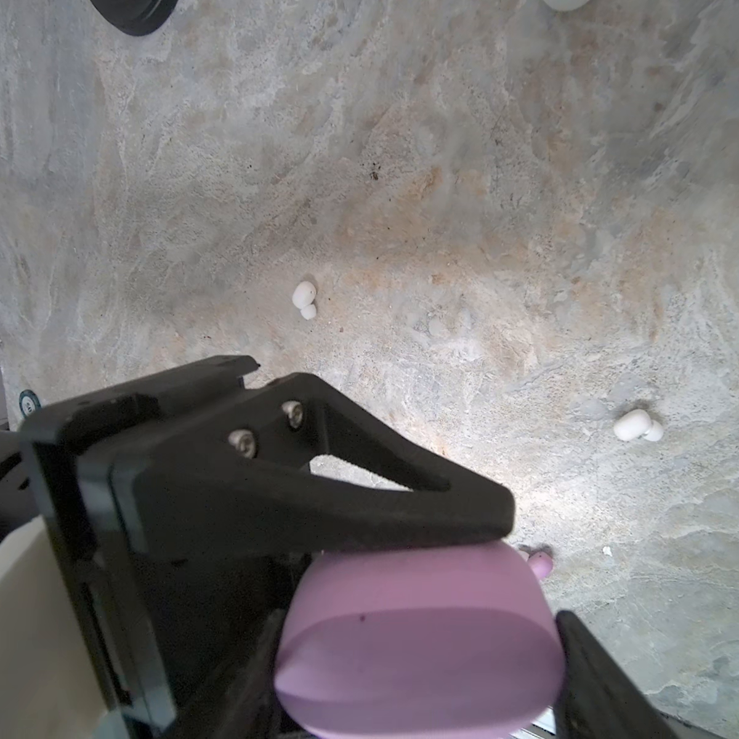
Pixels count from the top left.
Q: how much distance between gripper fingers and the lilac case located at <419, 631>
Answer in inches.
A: 0.8 inches in a straight line.
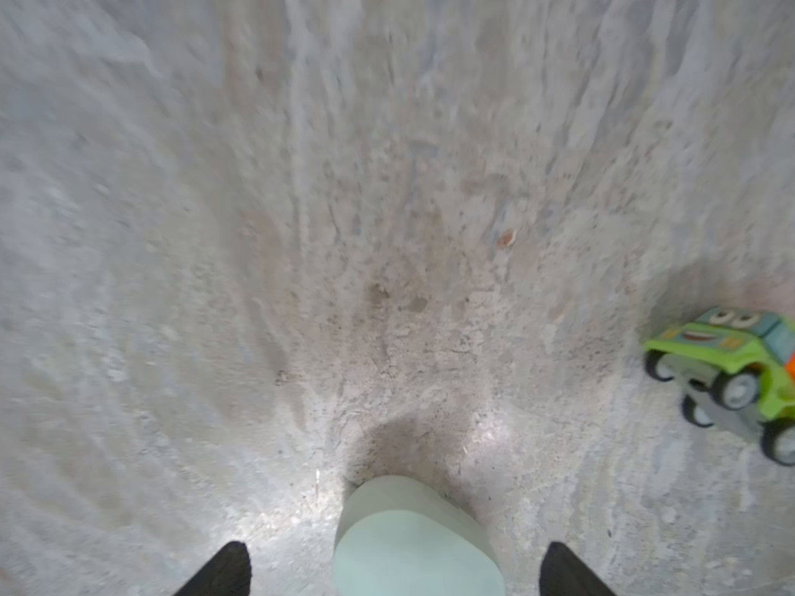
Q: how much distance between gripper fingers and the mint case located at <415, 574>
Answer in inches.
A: 1.1 inches in a straight line.
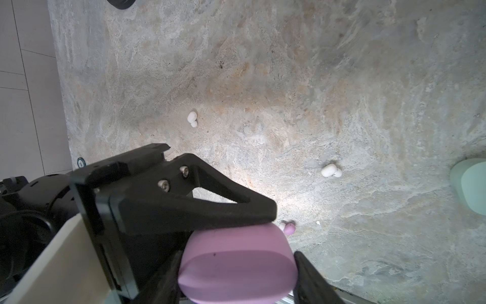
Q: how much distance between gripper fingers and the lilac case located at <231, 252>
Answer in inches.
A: 0.9 inches in a straight line.
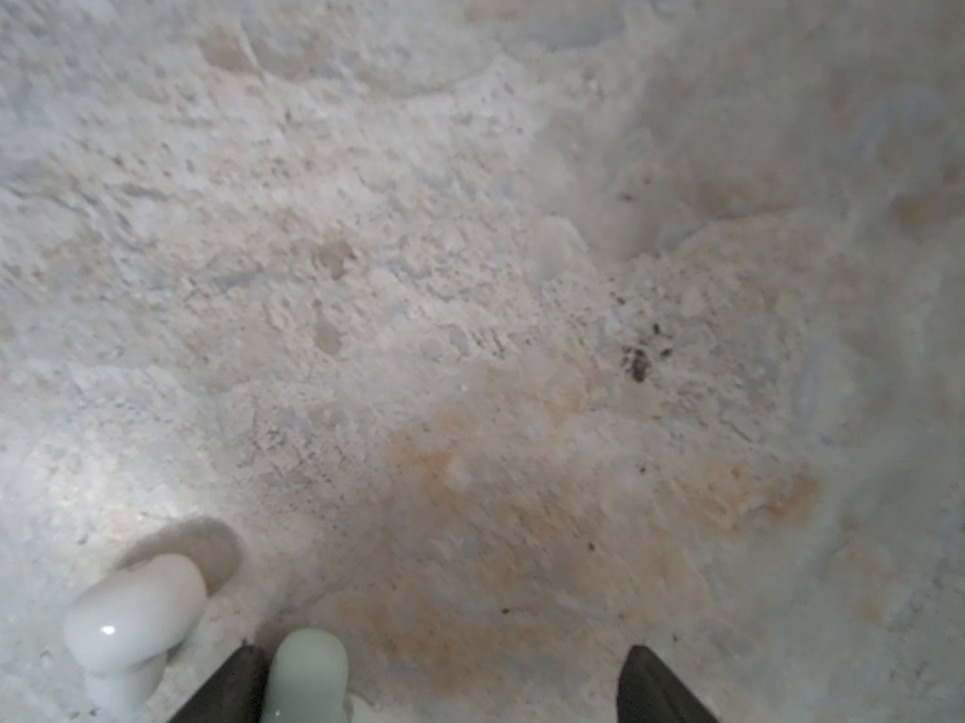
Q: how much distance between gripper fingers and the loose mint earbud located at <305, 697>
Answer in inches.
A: 1.0 inches in a straight line.
